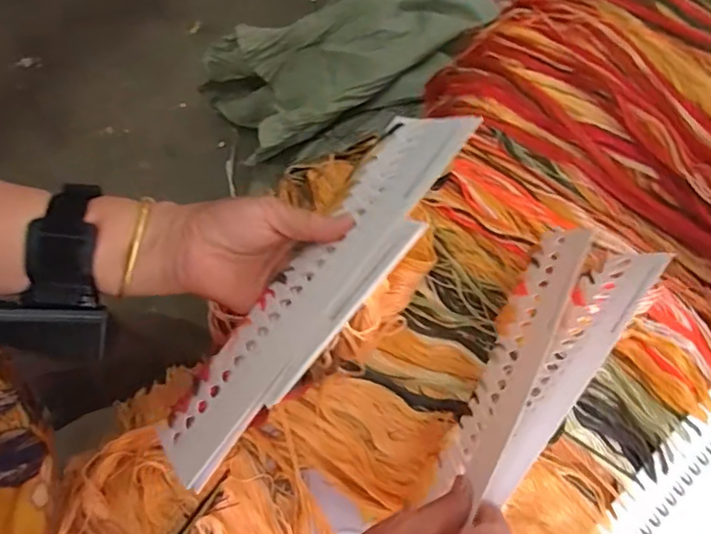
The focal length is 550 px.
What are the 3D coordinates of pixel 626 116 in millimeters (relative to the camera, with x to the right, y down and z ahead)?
(261, -145, 519)

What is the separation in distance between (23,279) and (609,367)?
448 millimetres

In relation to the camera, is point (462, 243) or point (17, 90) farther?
point (17, 90)

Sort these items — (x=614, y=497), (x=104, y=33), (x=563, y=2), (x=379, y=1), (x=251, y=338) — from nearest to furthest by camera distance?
(x=251, y=338) < (x=614, y=497) < (x=563, y=2) < (x=379, y=1) < (x=104, y=33)

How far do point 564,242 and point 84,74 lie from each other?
1.353 m

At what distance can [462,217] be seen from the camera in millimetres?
492

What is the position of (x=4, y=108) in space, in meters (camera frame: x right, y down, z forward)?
(-0.878, -0.398, 1.398)

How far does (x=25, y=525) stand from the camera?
0.349 meters

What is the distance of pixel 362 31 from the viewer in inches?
42.80

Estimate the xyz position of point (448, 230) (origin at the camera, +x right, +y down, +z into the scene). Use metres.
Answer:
(0.083, -0.032, 0.482)

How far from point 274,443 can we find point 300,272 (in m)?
0.223

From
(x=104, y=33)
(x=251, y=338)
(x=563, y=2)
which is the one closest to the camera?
(x=251, y=338)

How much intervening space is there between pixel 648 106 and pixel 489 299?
0.240 meters

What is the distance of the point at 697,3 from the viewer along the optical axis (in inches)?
18.85

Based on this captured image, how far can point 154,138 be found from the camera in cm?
135.9

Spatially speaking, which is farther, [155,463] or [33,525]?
[155,463]

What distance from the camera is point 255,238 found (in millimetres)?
353

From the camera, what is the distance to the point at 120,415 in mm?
543

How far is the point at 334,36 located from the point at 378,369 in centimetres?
82.9

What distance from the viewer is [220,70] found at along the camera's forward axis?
1.208 meters

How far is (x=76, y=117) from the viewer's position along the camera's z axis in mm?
1386

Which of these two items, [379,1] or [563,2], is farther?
[379,1]

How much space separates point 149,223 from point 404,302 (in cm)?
21.2
